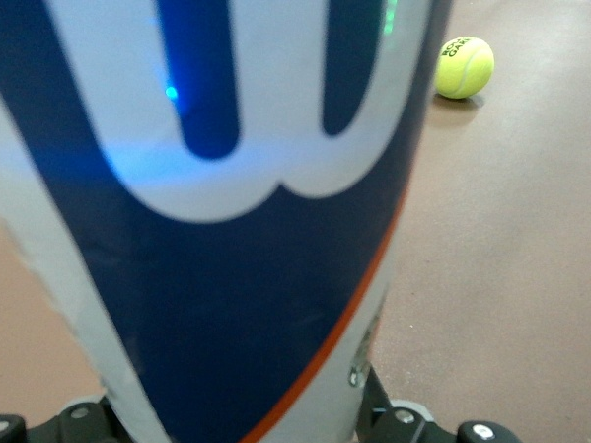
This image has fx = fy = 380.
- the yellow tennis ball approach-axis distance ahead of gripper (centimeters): 27.8
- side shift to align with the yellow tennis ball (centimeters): 21.9 right
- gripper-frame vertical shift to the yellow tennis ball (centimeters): 24.1 up
